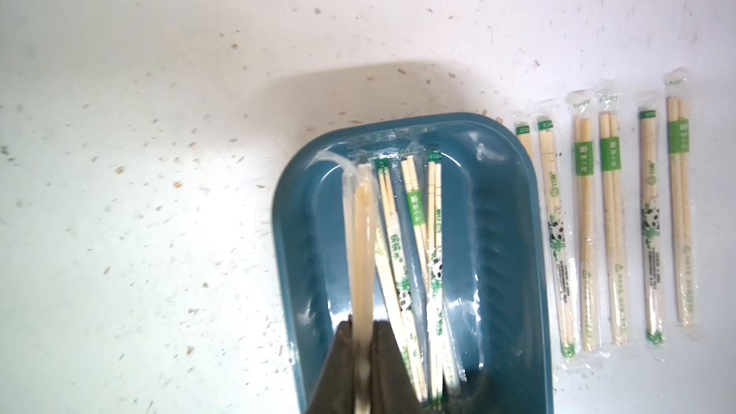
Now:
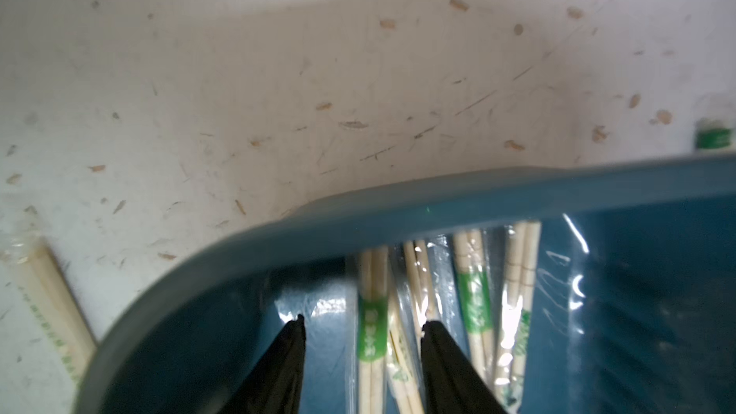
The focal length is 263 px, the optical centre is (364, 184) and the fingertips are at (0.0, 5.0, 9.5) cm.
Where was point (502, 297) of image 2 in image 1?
[428, 201]
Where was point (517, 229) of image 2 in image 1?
[429, 167]
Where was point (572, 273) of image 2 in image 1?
[465, 194]
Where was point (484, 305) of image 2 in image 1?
[419, 208]
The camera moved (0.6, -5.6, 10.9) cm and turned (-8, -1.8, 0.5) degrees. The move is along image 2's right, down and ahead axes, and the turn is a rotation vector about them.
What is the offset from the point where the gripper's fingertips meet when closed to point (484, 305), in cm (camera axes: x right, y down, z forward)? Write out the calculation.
In image 1: (419, 208)
Lens distortion: small
With the camera's turn undone = (419, 208) rotated by (8, 1.8, -0.5) degrees = (428, 171)
Disparity in y = 171 − 305 = -134 px
Pixels from centre = 171 − 184 = -13 px
Depth = (focal length × move down − pixels from centre × move ahead) / disparity = (263 × (-5.6) − (-13) × 10.9) / (-134) = (-1472.8 − (-141.7)) / (-134) = -1331.1 / (-134) = 9.9 cm
Right of the camera ≈ 4.5 cm
Down from the camera ≈ 4.3 cm
Offset = (right, down, depth) − fingertips = (4.5, 4.3, 9.9) − (0.0, 5.0, 9.5) = (4.5, -0.7, 0.4) cm
Between the fingers? maybe
